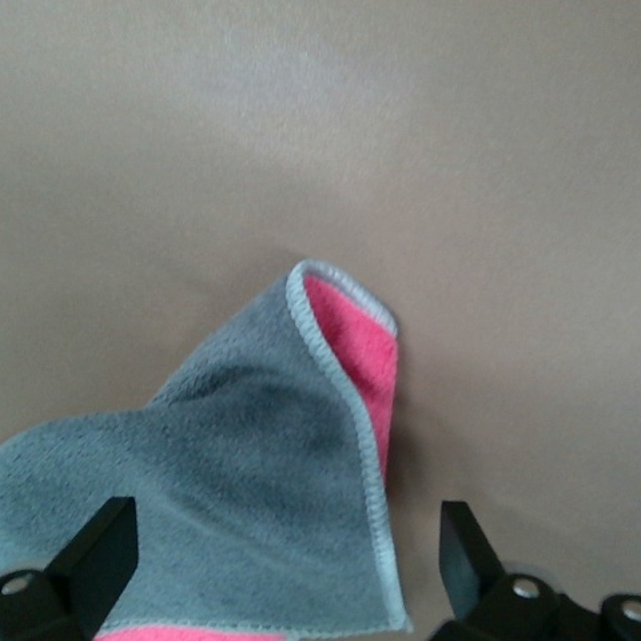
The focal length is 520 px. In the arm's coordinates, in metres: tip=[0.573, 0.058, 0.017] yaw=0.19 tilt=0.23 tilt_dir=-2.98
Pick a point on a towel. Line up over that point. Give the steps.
Towel: pixel (251, 461)
Where the gripper would land: (302, 496)
Error right in the picture: about -0.017 m
Error up in the picture: about 0.012 m
Picture right, in the arm's axes = (cos(yaw), sin(yaw)) = (cos(0.19), sin(0.19)) = (0.982, 0.189)
Picture up, in the arm's axes = (-sin(yaw), cos(yaw)) = (-0.189, 0.982)
Move = error right * picture right + error up * picture up = -0.017 * (0.982, 0.189) + 0.012 * (-0.189, 0.982) = (-0.019, 0.009) m
Target = tip + move = (0.573, 0.058) + (-0.019, 0.009) = (0.554, 0.067) m
Length of the move = sqrt((-0.019)^2 + 0.009^2) = 0.021 m
Lined up already (within 0.02 m)? 0.021 >= 0.02, so no
